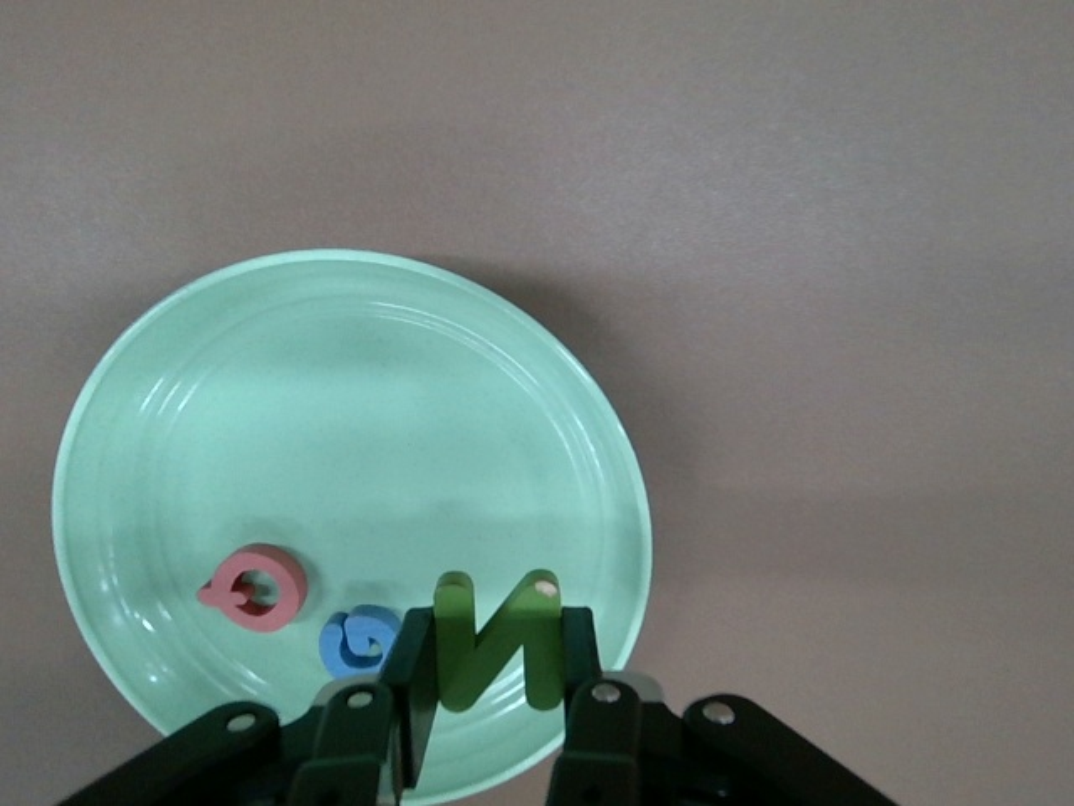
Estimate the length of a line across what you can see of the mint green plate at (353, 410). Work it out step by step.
True size: about 18.9 cm
Edge pixels: (54, 524), (623, 432)
Apparent size = sqrt((623 - 54)^2 + (524 - 432)^2) = 576 px
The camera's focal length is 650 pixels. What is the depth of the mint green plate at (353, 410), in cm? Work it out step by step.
Depth = focal length * true size / apparent size = 650 * 18.9 / 576 = 21.3 cm
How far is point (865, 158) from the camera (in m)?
0.21
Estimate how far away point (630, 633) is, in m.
0.21
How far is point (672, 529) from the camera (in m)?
0.23
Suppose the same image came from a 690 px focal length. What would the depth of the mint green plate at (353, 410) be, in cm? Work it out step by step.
Depth = focal length * true size / apparent size = 690 * 18.9 / 576 = 22.6 cm
